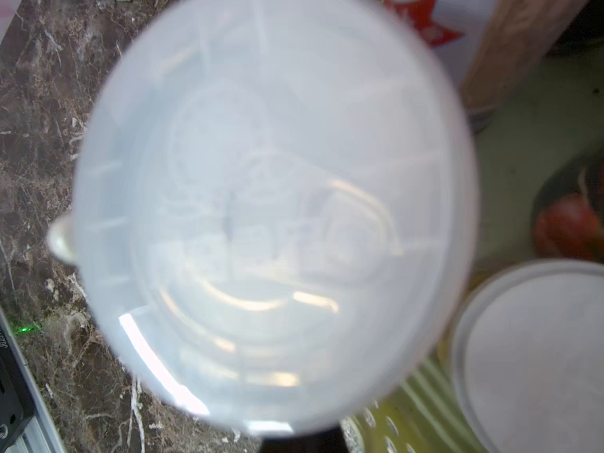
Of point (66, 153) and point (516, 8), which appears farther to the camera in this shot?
point (66, 153)

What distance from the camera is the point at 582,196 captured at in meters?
0.113

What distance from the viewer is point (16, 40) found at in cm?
32.5

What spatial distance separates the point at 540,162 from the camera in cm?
14.8

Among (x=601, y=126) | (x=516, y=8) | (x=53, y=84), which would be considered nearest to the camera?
(x=516, y=8)

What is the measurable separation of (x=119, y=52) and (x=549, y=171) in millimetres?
365

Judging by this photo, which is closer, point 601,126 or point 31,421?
point 601,126

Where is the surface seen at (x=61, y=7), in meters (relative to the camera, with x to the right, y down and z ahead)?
(-0.278, -0.236, 0.301)

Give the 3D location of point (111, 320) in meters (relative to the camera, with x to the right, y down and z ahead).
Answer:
(-0.051, 0.024, 0.070)

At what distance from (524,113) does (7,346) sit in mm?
502

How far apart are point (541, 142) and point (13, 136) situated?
0.513m

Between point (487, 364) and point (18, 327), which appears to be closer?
point (487, 364)

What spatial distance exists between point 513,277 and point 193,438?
0.242 metres

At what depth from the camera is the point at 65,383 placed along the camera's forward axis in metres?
0.260

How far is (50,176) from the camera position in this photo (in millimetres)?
288

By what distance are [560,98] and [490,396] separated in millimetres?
154

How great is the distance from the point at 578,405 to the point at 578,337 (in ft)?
0.058

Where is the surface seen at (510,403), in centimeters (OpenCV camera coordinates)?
(6.4, 5.1, 8.3)

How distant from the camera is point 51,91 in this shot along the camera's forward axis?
11.70 inches

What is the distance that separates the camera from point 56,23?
30.2cm

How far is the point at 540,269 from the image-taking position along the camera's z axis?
0.086 metres

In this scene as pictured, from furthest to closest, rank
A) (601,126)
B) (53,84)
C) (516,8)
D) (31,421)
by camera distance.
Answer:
(53,84)
(31,421)
(601,126)
(516,8)

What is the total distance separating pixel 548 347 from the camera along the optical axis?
8.2 centimetres
